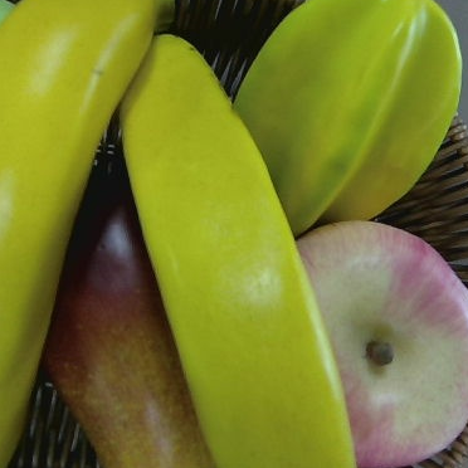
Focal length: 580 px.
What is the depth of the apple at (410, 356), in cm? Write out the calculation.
Real size ≈ 7.3 cm
Edges: (374, 222), (436, 450)
Apparent size = √((436 - 374)² + (450 - 222)²) = 236 px
Distance from the camera = focal length × real size / apparent size = 580 × 7.3 / 236 = 17.9 cm
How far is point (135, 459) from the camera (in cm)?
14.7
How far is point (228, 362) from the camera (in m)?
0.12
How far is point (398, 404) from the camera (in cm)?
17.5
